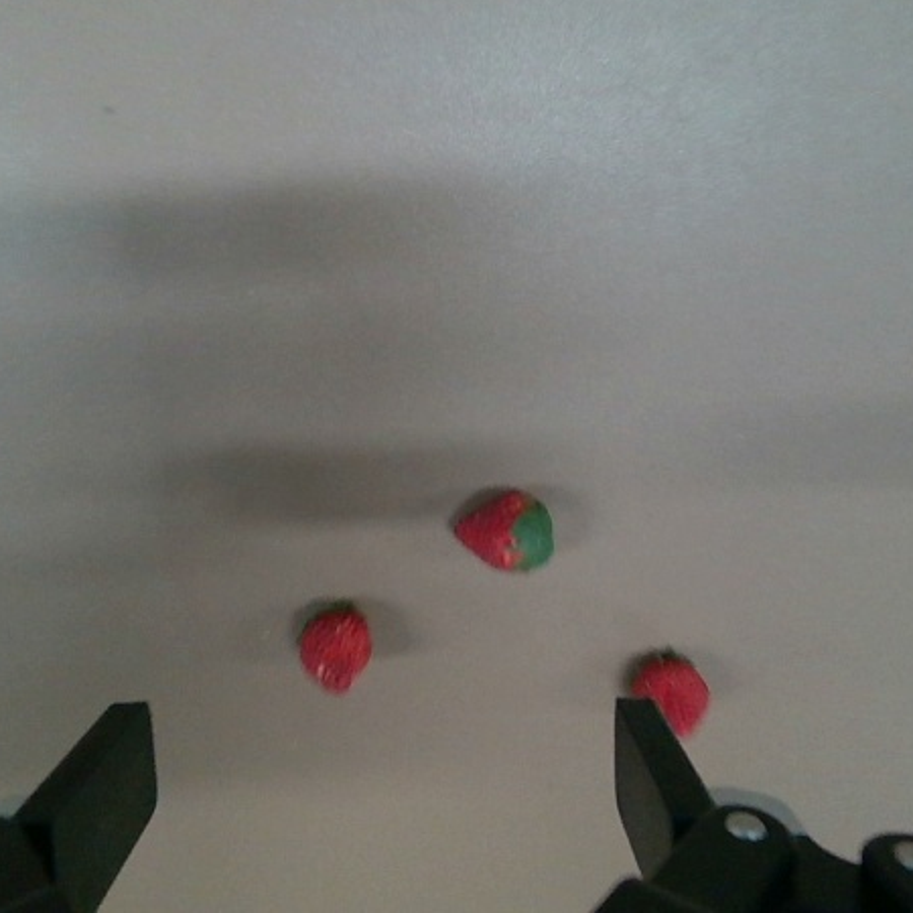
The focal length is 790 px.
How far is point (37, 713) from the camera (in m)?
0.358
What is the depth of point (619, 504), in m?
0.317
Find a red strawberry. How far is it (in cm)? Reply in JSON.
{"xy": [668, 680], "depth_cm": 32.2}
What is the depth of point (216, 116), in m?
0.274
